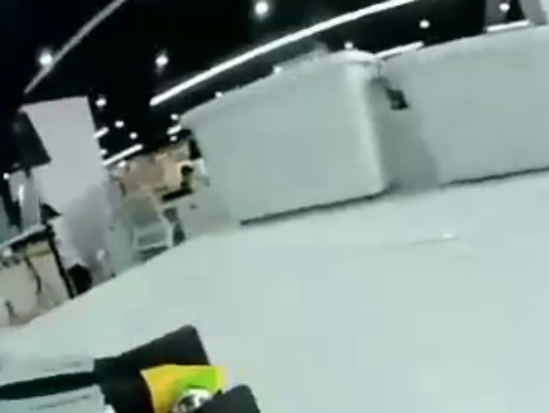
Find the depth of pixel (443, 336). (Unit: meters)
about 0.201 m

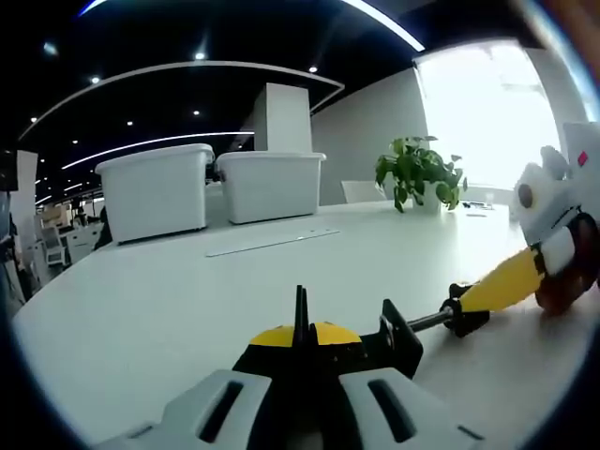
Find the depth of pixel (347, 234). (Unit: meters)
about 0.424 m

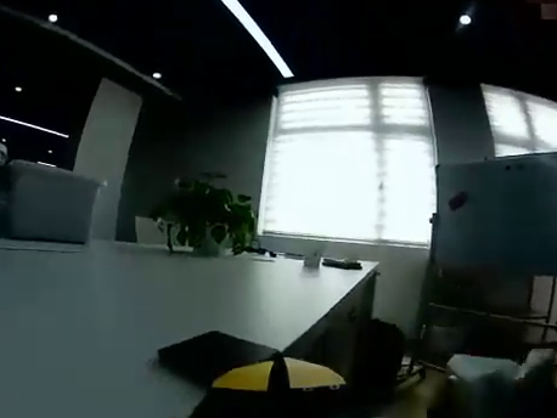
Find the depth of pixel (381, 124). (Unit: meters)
about 2.352 m

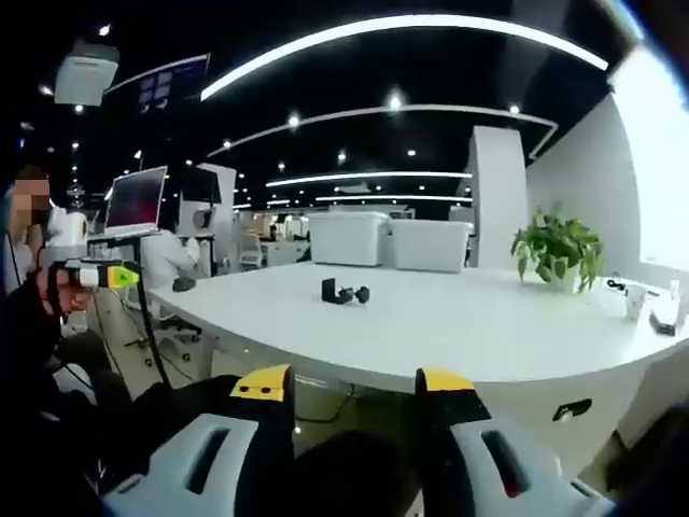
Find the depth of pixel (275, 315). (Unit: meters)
about 0.412 m

